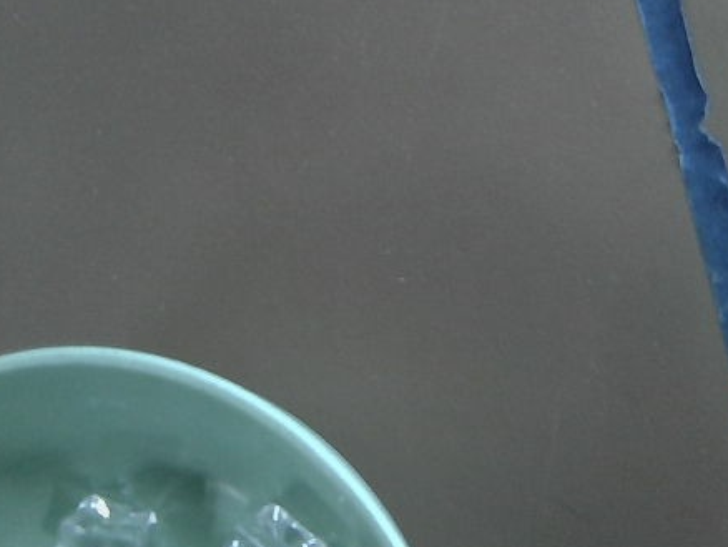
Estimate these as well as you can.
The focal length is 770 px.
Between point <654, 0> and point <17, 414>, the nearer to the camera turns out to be point <17, 414>.
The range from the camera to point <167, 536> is 7.2 inches.
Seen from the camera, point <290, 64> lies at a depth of 7.6 inches.
